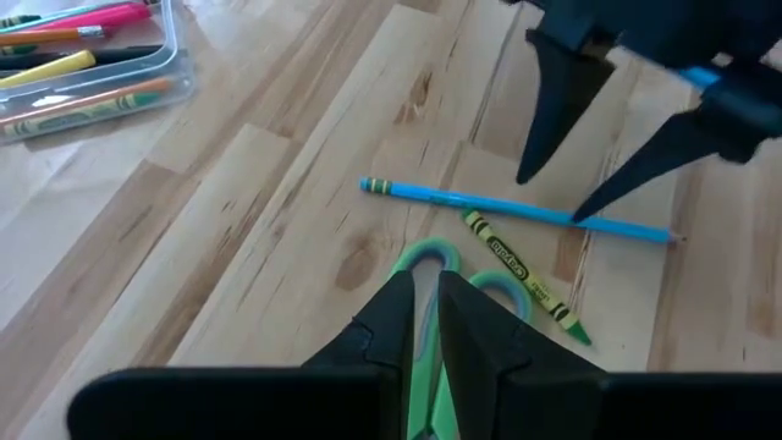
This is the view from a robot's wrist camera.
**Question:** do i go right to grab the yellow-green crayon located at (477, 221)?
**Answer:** yes

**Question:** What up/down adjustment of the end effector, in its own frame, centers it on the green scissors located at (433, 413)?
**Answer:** 0.088 m down

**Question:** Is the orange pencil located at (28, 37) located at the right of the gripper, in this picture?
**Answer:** no

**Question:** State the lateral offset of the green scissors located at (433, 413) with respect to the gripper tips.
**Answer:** 0.008 m right

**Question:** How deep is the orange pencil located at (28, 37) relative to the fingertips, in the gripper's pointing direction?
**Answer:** 0.204 m

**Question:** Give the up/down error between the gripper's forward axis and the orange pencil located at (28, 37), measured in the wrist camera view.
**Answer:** 0.084 m up

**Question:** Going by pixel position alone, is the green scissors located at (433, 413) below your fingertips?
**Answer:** yes

